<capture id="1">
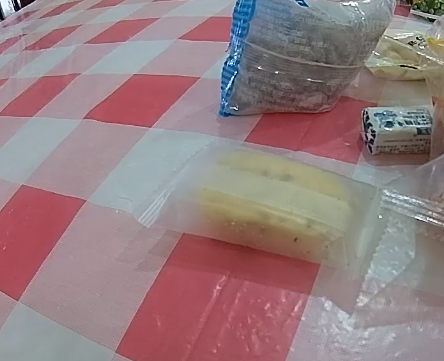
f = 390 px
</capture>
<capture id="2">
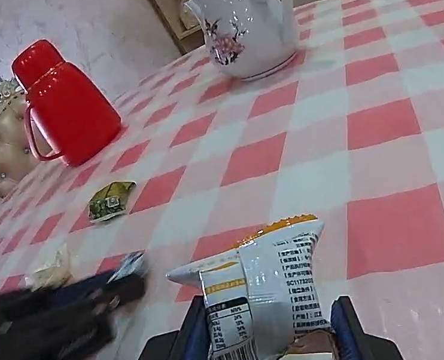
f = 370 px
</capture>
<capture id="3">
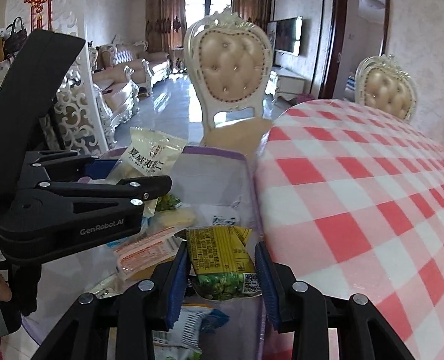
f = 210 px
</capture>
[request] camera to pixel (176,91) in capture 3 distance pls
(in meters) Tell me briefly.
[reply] The depth at pixel (176,91) in capture 3 is 3.372m.
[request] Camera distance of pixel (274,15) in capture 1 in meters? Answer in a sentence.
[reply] From where the picture was taken, pixel (274,15) in capture 1 is about 0.170m away.
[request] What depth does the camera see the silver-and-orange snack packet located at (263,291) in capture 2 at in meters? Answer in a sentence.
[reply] The z-distance from the camera to the silver-and-orange snack packet located at (263,291) in capture 2 is 0.107m.
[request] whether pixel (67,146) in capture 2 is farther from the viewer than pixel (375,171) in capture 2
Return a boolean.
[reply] True
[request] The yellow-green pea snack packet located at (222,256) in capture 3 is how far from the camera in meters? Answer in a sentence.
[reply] The z-distance from the camera to the yellow-green pea snack packet located at (222,256) in capture 3 is 0.110m.
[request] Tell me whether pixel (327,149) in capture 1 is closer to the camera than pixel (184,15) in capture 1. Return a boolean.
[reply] True
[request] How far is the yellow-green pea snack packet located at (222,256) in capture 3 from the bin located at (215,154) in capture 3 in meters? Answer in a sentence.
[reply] Taking depth into account, the yellow-green pea snack packet located at (222,256) in capture 3 and the bin located at (215,154) in capture 3 are 0.241m apart.
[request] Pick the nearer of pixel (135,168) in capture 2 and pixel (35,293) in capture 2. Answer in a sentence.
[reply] For pixel (135,168) in capture 2 versus pixel (35,293) in capture 2, closer to the camera is pixel (35,293) in capture 2.
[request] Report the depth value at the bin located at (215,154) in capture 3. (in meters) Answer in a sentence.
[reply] The depth at the bin located at (215,154) in capture 3 is 0.335m.
